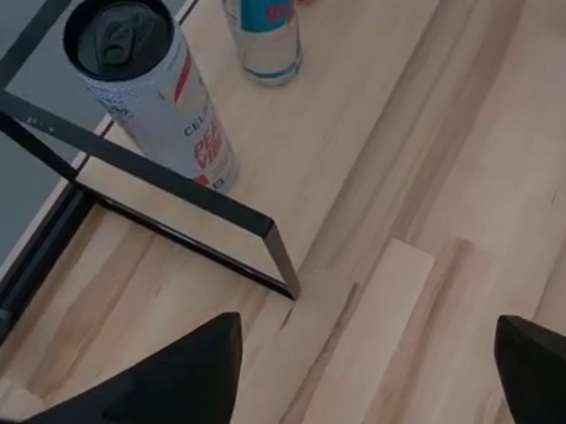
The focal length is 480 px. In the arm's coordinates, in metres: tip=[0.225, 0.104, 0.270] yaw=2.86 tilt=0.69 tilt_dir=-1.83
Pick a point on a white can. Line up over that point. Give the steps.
White can: pixel (152, 86)
Spot straight below the gripper: (361, 401)
Gap right in the image ~ -0.104 m
Gap up in the image ~ 0.142 m
Image right, in the arm's axes = (cos(yaw), sin(yaw)) = (cos(2.86), sin(2.86)) = (-0.961, 0.278)
Image up, in the arm's axes = (-sin(yaw), cos(yaw)) = (-0.278, -0.961)
Move = gap right * image right + gap up * image up = -0.104 * (-0.961, 0.278) + 0.142 * (-0.278, -0.961) = (0.060, -0.165) m
Target = tip + move = (0.225, 0.104) + (0.060, -0.165) = (0.285, -0.061) m
Distance to move = sqrt(0.060**2 + (-0.165)**2) = 0.176 m
Lined up before the move (within 0.02 m)? 0.176 >= 0.02, so no
